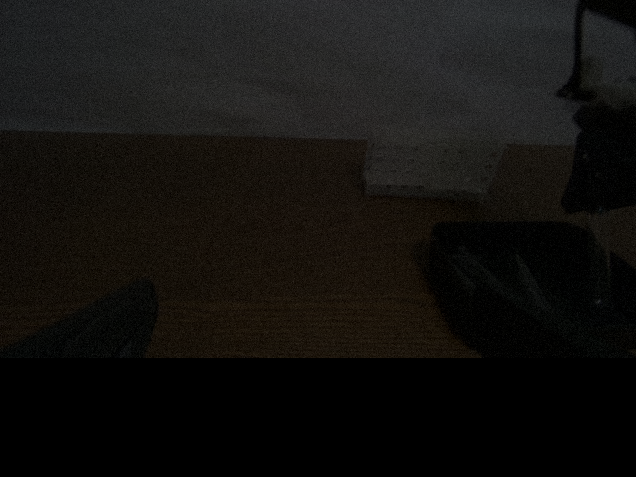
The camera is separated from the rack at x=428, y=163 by 46.0 cm.
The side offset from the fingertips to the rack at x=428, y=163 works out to 14.5 cm to the right.
